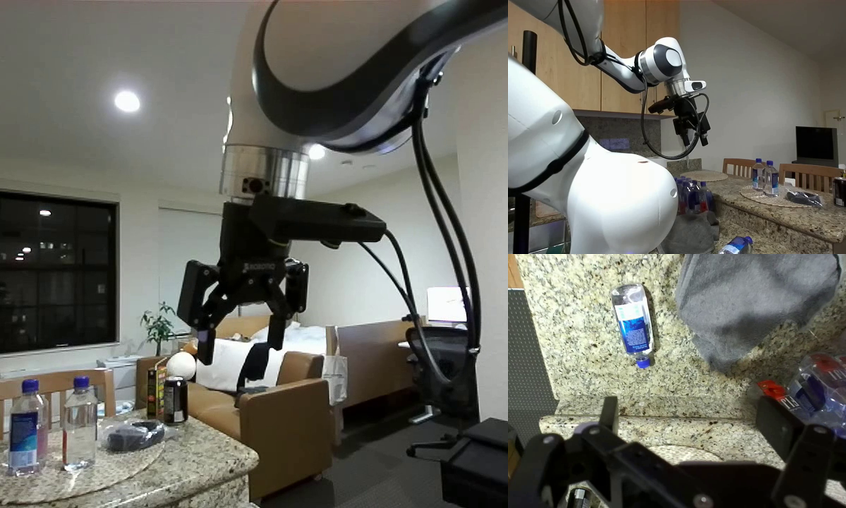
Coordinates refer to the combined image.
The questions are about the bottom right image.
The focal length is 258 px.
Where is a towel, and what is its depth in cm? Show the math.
Location: (750, 304)
Edge pixels: (678, 312), (816, 312)
Size in the image = 816 - 678 = 138 px
Real size ~ 25.6 cm
Distance from the camera = focal length * real size / size in the image = 258 * 25.6 / 138 = 47.9 cm
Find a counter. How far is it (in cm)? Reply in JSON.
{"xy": [576, 325], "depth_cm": 56.8}
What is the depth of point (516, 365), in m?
1.702
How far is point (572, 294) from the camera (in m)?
0.526
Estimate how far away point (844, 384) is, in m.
0.504
